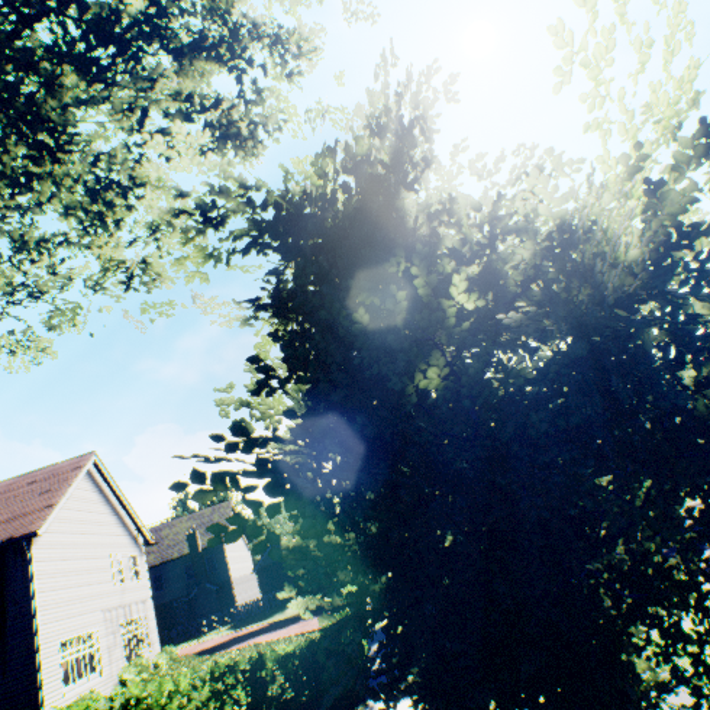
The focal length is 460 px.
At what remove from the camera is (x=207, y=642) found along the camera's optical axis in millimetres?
32947

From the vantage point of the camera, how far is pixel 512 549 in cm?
236

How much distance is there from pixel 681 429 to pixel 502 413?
114cm

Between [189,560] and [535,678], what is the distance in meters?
48.0

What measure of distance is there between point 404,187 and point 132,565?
29.5 meters

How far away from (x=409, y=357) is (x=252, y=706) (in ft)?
49.4

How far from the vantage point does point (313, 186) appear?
4565 mm

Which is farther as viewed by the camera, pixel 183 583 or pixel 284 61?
pixel 183 583

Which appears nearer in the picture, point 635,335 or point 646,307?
point 635,335

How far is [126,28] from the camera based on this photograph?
517 centimetres

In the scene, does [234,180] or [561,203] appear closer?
[561,203]

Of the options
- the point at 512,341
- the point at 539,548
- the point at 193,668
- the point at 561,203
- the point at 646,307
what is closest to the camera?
the point at 561,203

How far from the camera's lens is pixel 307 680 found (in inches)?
513

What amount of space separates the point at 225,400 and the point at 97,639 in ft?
75.5

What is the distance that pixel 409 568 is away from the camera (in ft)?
9.36

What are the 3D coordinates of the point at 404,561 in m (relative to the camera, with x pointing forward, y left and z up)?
(3.00, -0.33, -1.35)

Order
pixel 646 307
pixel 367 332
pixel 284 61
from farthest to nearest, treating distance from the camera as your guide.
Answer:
pixel 284 61
pixel 646 307
pixel 367 332

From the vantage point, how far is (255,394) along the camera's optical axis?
278 centimetres

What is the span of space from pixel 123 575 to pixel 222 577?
2095 cm

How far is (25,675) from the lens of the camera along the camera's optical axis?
16.6m

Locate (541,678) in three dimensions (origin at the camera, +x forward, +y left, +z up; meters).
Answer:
(2.43, -0.99, -1.73)

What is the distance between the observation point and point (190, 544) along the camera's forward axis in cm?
4370

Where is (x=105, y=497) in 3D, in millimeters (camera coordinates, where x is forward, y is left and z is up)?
(25140, 13652, -7803)
